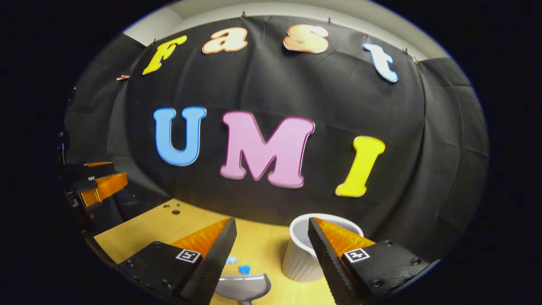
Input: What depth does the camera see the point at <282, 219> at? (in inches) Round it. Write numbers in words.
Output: twenty-nine inches
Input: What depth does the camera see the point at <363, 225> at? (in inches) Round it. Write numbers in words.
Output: twenty-six inches
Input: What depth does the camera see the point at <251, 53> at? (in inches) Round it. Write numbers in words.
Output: twenty-one inches
